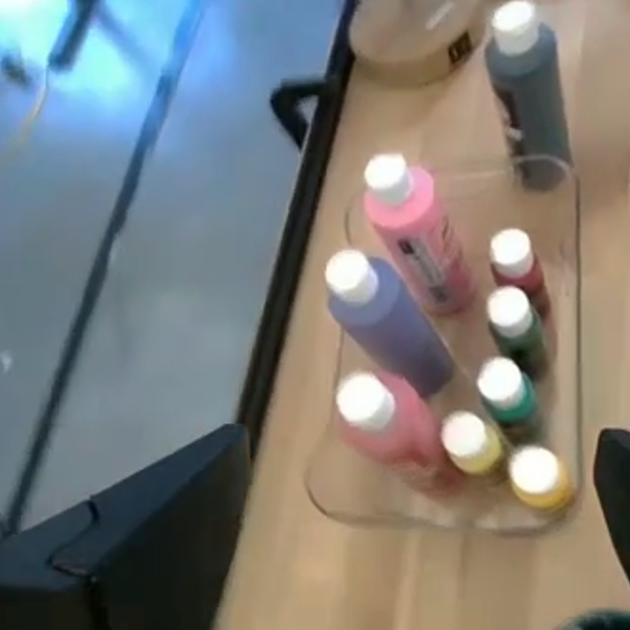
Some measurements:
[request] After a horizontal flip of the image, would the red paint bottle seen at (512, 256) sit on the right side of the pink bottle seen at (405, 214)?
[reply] no
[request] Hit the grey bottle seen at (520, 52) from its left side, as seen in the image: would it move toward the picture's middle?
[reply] no
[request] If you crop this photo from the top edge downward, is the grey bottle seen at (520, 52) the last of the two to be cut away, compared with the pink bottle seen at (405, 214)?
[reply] no
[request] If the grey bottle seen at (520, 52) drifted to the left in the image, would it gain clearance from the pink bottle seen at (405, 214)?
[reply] no
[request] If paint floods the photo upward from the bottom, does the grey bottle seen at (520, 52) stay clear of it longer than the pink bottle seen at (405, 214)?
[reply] yes
